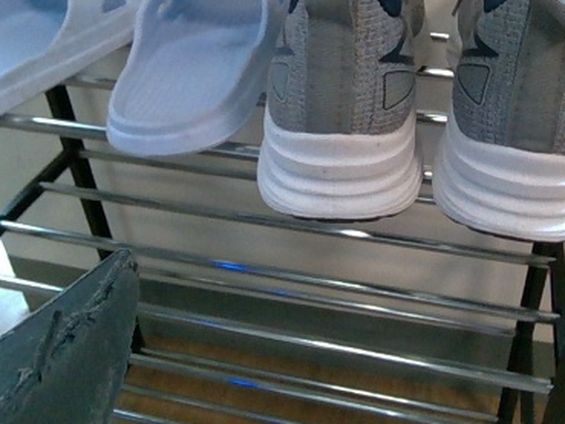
### What's the distance between the gripper's fingertips and the sandals at (182, 58)?
12.7in.

